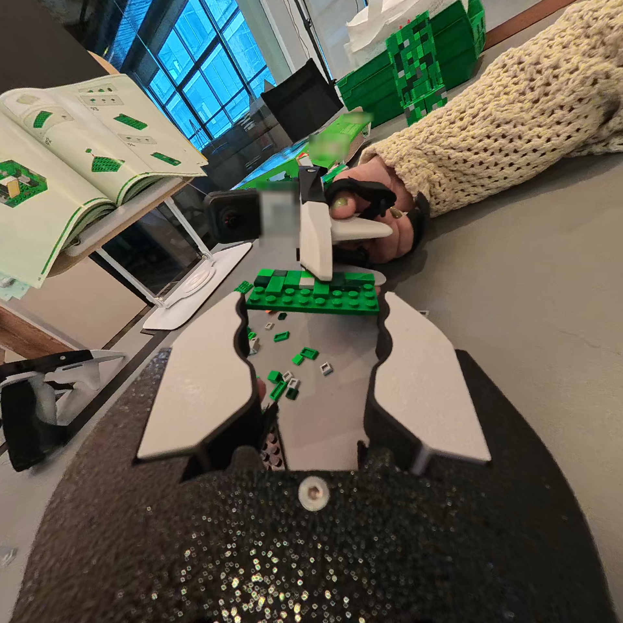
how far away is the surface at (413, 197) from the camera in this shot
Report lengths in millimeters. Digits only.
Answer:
231
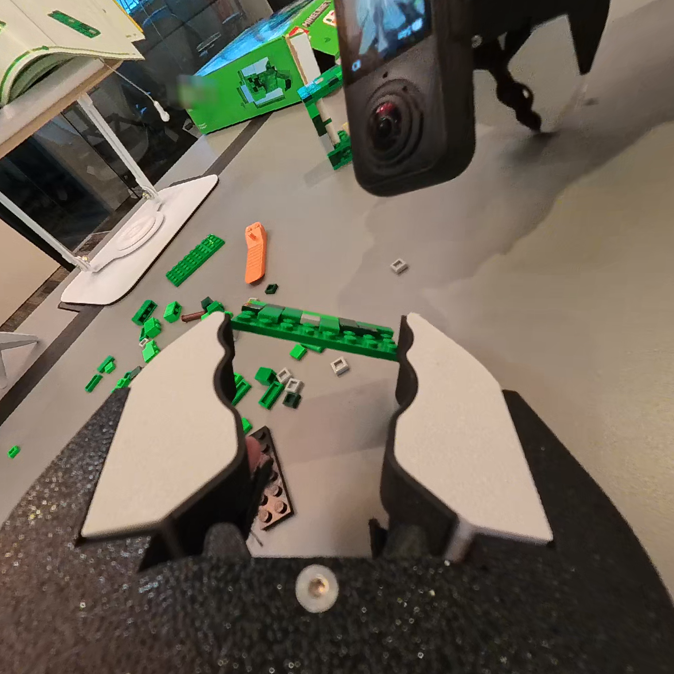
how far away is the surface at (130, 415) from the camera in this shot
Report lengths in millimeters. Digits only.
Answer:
78
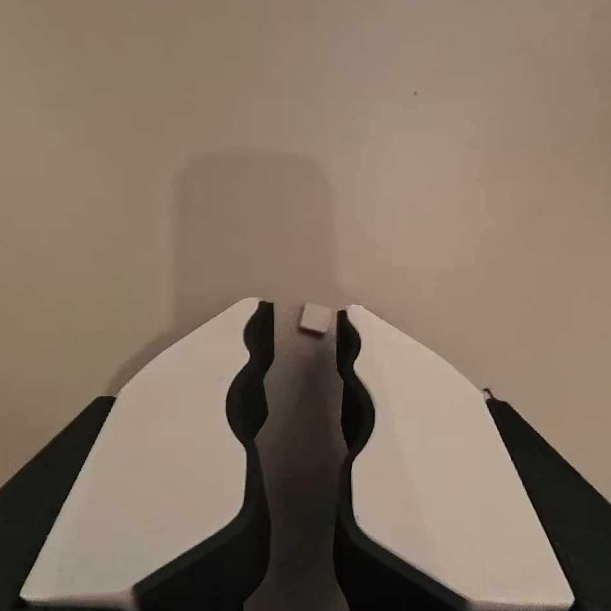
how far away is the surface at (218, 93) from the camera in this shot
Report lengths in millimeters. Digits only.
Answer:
173
